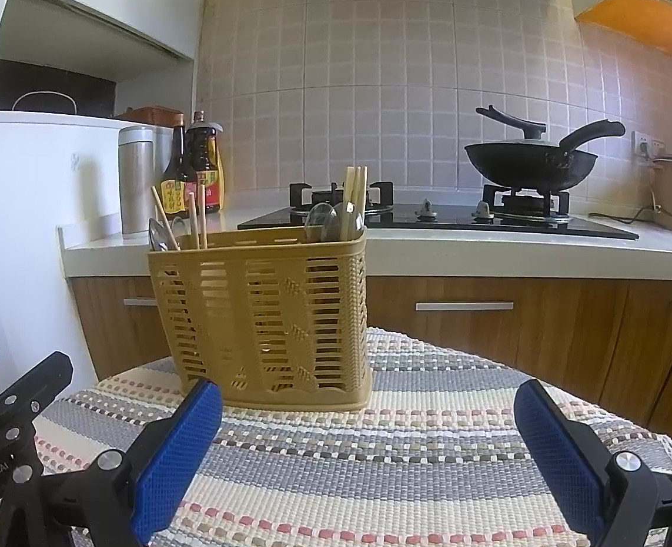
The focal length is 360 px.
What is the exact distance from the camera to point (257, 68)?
3.132 ft

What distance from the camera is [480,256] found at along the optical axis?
1.466 ft

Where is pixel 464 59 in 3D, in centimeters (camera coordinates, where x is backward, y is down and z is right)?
(-88.1, -63.4, 35.9)

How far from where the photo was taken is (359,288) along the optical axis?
26.6 cm

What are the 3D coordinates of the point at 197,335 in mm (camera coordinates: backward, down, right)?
(-289, 52, -119)

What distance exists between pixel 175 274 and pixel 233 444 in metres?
0.141

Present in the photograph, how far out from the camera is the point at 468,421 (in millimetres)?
258

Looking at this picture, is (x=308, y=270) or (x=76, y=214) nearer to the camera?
(x=308, y=270)

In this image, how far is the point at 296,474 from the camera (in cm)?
22.2

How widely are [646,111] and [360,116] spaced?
3.329 feet

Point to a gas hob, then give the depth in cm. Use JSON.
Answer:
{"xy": [430, 219], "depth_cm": 57.6}

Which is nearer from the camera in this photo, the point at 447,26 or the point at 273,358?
the point at 273,358

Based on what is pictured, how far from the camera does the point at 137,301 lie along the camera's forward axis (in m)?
0.531

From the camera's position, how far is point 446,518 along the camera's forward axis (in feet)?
0.569

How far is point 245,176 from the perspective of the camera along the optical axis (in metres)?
1.046

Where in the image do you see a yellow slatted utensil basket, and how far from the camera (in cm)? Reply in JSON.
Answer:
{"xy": [260, 315], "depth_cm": 27.1}

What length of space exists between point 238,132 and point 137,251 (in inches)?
25.24

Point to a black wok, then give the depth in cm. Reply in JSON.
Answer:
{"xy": [531, 159], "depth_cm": 59.5}

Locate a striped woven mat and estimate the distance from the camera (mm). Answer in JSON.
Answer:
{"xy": [373, 492], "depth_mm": 202}

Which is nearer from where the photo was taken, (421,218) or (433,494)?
(433,494)

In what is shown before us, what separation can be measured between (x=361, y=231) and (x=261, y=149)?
0.844 meters
